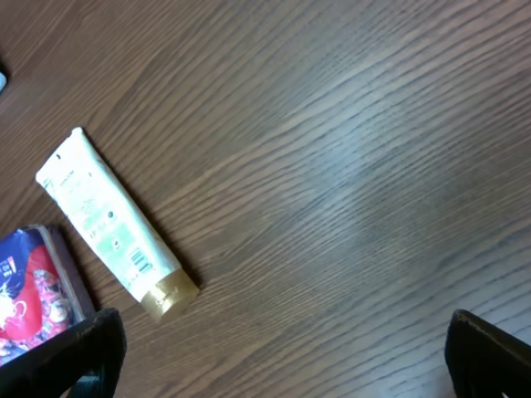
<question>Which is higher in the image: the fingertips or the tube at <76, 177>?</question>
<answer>In the image, the tube at <76, 177> appears higher than the fingertips.</answer>
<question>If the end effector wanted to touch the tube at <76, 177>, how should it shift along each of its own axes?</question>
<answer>It's 20.9 cm to the left, 5.9 cm down and 26.0 cm forward.</answer>
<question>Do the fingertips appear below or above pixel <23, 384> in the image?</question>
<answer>In the image, the fingertips are above pixel <23, 384>.</answer>
